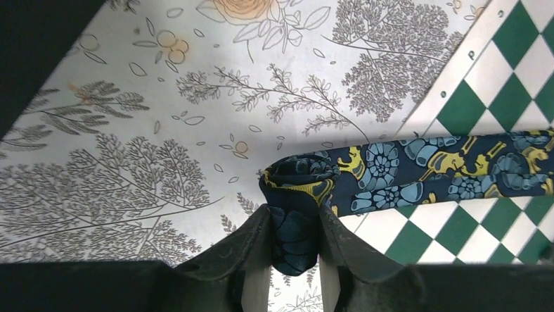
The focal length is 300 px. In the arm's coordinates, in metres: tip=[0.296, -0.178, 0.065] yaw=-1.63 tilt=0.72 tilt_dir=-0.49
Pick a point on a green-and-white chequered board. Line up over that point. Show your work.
Green-and-white chequered board: at (534, 77)
Going straight down, the gripper lands at: (295, 210)
Offset right in the picture ≈ 0.232 m
Offset up in the picture ≈ 0.073 m
Picture right, in the arm's axes = (cos(yaw), sin(yaw)) = (cos(-1.63), sin(-1.63)) = (-0.059, -0.998)
Picture up, in the arm's axes = (-sin(yaw), cos(yaw)) = (0.998, -0.059)
Move = offset right × picture right + offset up × picture up = 0.232 × (-0.059, -0.998) + 0.073 × (0.998, -0.059) = (0.059, -0.236) m
Target = tip + move = (0.296, -0.178) + (0.059, -0.236) = (0.355, -0.414) m
Distance to move = √(0.059² + (-0.236)²) = 0.243 m
Lined up to begin with (within 0.02 m)? 0.243 ≥ 0.02, so no
